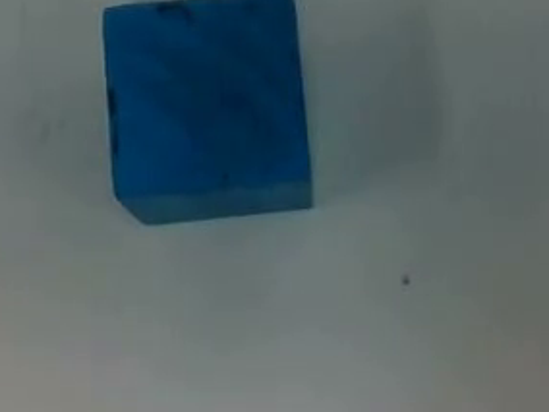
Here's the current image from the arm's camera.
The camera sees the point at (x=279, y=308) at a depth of 33.6 cm.
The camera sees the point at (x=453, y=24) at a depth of 34.8 cm.
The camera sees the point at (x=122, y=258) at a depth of 34.1 cm.
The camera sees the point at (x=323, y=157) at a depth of 34.3 cm.
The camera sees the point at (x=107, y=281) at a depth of 34.0 cm.
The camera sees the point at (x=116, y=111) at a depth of 29.8 cm.
